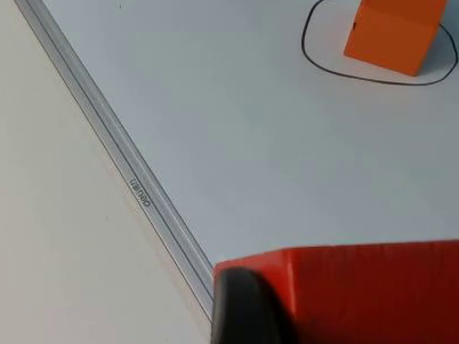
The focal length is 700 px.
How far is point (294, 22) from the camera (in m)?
0.518
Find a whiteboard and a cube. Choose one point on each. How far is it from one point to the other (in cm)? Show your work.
Whiteboard: pixel (271, 153), depth ≈ 45.7 cm
Cube: pixel (402, 5), depth ≈ 45.1 cm
Difference in the image plane ≈ 12.6 cm
Depth difference = 45.7 − 45.1 = 0.6 cm
Total distance = √(difference in the image plane² + depth difference²) = √(12.6² + 0.6²) = 12.6 cm
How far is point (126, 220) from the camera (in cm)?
43.5
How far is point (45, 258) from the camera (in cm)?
42.3
